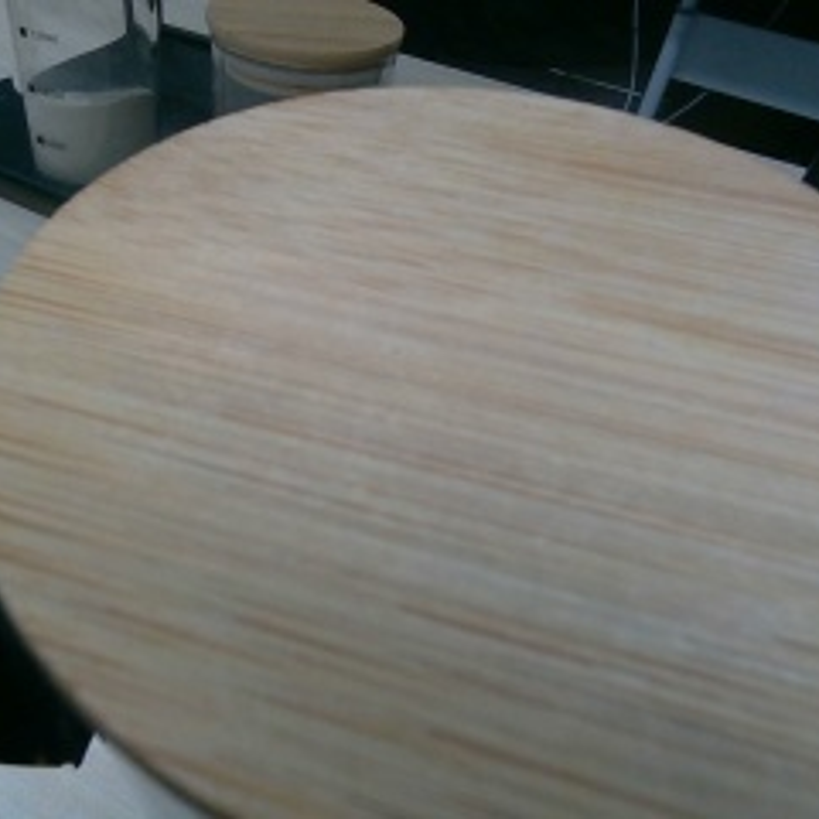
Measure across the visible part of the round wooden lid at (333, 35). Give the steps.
Actual size: about 6.2 cm
Opposite edges: (213, 35), (400, 35)
Size in the image = 400 - 213 = 187 px
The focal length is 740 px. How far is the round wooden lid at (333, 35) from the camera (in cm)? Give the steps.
Depth = focal length * actual size / size in the image = 740 * 6.2 / 187 = 24.5 cm
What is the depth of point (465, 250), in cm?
7.4
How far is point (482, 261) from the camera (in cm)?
7.3
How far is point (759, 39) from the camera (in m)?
1.666
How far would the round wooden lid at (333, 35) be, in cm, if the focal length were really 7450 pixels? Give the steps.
Depth = focal length * actual size / size in the image = 7450 * 6.2 / 187 = 247.0 cm
